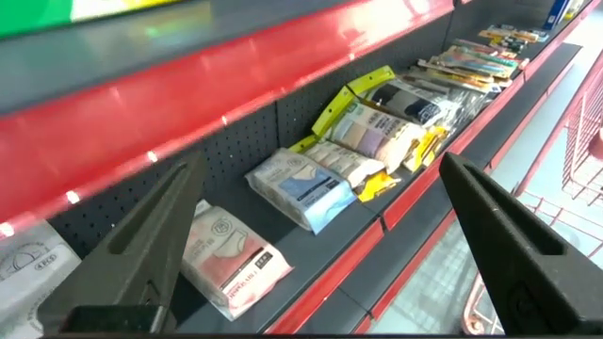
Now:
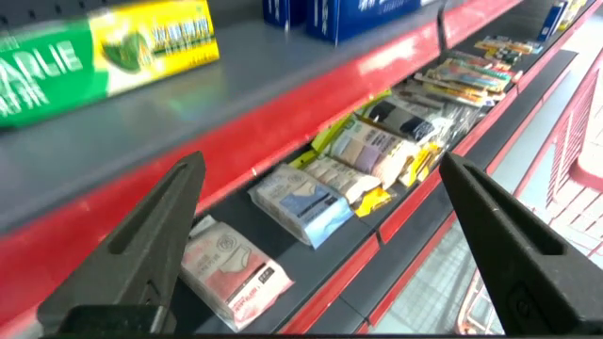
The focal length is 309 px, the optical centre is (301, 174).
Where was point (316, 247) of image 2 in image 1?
[316, 232]
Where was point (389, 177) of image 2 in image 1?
[393, 161]
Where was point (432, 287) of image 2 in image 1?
[436, 281]
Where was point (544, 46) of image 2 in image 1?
[550, 35]
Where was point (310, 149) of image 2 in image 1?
[310, 134]
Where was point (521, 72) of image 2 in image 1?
[527, 59]
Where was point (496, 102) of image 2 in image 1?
[502, 88]
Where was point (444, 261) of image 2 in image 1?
[448, 254]
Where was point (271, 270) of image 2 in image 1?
[269, 255]
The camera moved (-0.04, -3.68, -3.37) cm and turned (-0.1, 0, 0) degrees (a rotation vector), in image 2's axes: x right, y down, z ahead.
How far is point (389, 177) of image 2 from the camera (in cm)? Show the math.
In image 1: (393, 161)
Lens distortion: small
Corrected for the turn = (393, 161) rotated by (0.1, 0, 0) degrees = (393, 160)
Shift in y = 160 - 177 = -17 px
Pixels from centre = 160 - 174 = -14 px
Depth = (focal length · move down - pixels from centre · move ahead) / shift = (309 · (-3.68) - (-14) · (-3.37)) / (-17) = (-1137.12 - 47.18) / (-17) = -1184.3 / (-17) = 69.7 cm
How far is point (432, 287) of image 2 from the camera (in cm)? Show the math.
In image 1: (436, 281)
Lens distortion: small
Corrected for the turn = (436, 281) rotated by (0.1, 0, 0) degrees = (436, 280)
Shift in y = 280 - 287 = -7 px, too small to triangulate
Estimated depth ≈ 110.8 cm
